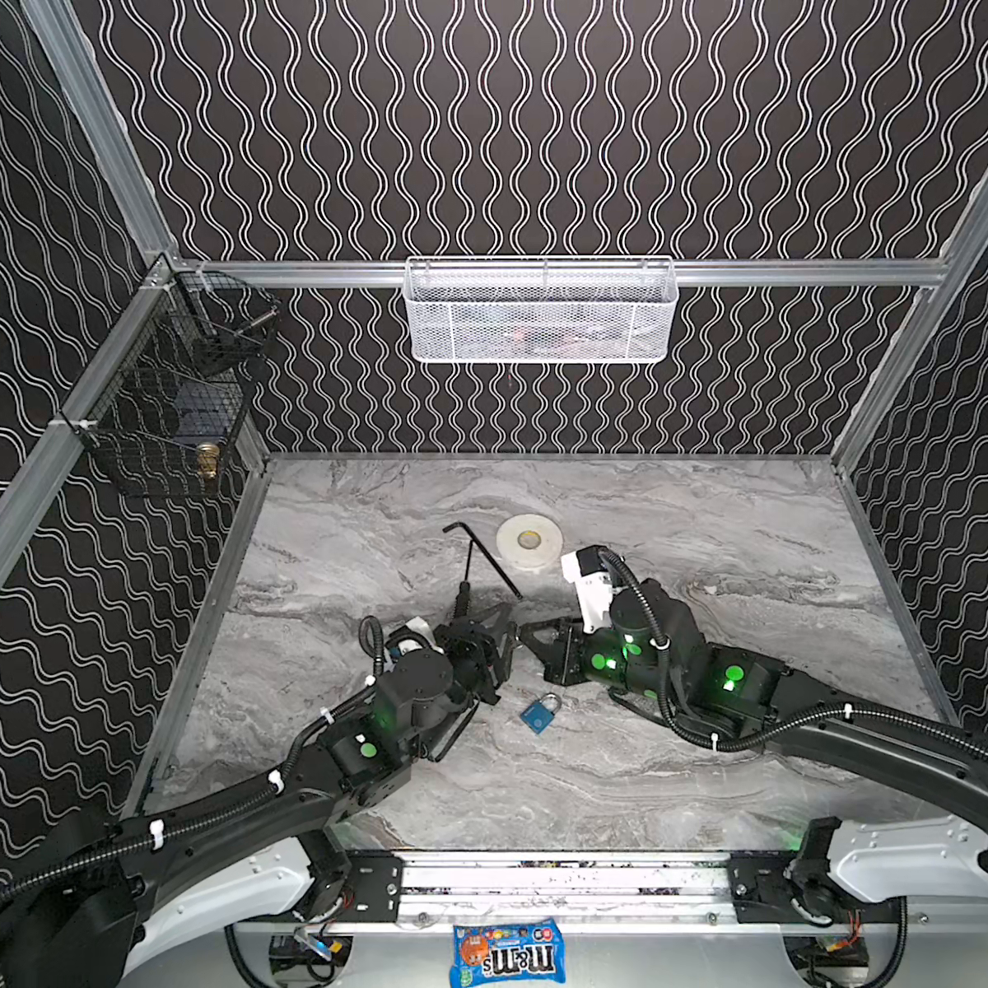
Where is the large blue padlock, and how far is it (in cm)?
(537, 716), 89.0 cm
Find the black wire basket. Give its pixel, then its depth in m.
(169, 405), 0.947 m
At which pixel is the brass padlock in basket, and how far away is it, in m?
(207, 452), 0.825 m
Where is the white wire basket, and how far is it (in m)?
(551, 300), 0.604 m
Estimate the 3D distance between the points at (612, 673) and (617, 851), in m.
0.328
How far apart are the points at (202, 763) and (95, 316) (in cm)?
61.7
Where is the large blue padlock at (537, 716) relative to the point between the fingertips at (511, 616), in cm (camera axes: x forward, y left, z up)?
12.0, -3.6, -16.4
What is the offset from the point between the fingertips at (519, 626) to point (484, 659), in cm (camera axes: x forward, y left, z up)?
-4.1, 3.9, -2.8
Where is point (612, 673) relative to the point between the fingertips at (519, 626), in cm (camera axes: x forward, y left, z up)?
-10.8, -9.2, -2.8
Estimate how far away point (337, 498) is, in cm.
115.8
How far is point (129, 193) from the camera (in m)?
0.840
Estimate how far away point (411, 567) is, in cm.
106.2
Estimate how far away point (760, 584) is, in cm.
104.1
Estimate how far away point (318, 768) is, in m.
0.571
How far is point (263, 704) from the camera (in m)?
0.913
